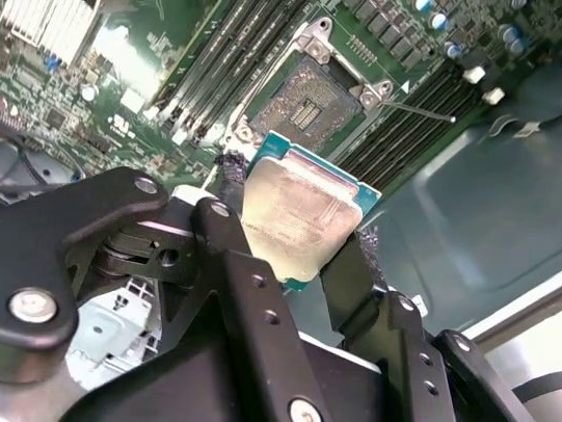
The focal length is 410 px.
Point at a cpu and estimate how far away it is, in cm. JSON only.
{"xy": [298, 213], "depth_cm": 14.3}
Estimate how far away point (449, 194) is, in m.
0.264
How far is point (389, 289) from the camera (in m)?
0.127
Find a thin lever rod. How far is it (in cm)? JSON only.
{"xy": [418, 109], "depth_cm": 27.2}
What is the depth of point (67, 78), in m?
0.269
